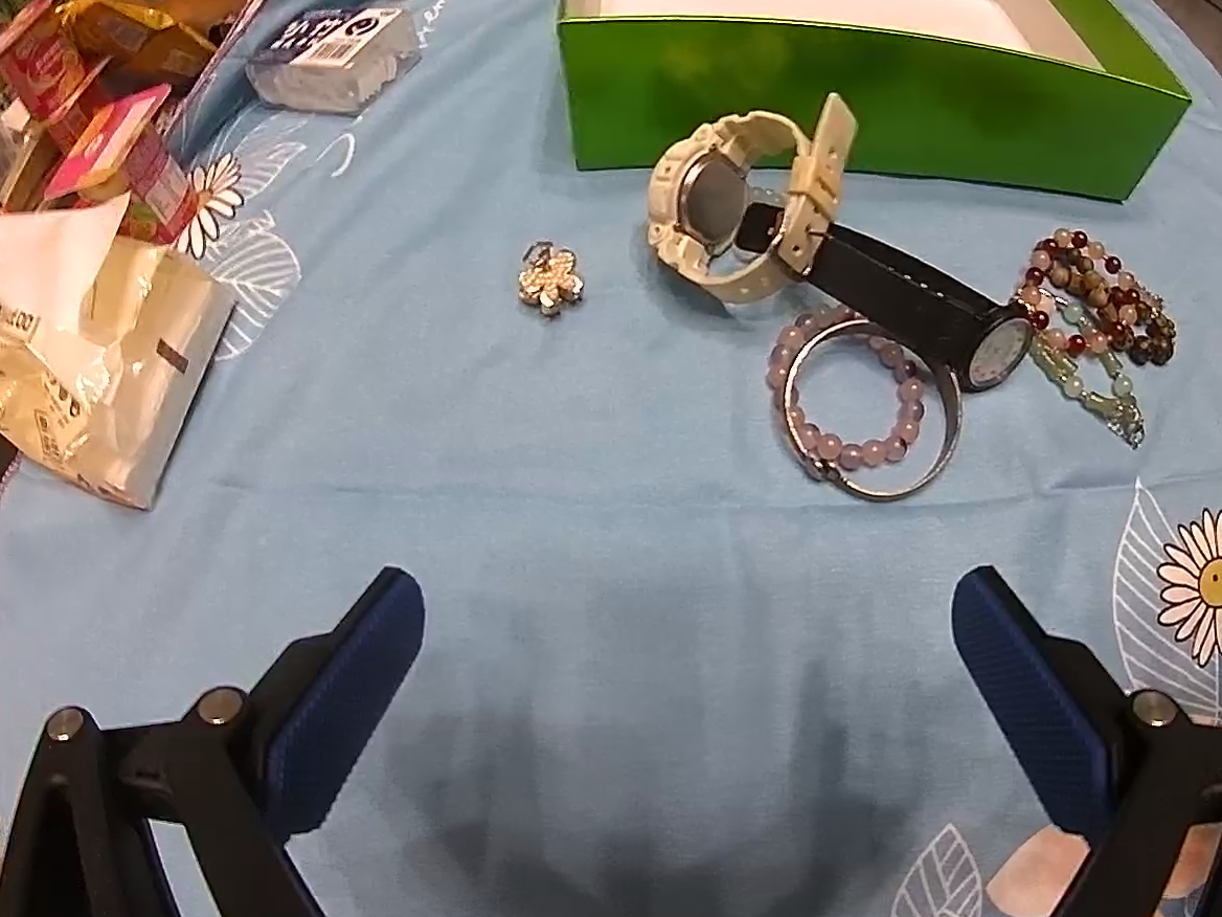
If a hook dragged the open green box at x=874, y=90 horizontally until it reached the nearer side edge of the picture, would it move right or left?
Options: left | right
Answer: right
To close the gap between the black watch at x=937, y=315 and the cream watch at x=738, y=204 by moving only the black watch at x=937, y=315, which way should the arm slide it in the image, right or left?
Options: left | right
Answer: left
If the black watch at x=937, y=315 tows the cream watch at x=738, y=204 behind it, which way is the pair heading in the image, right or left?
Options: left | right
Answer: right
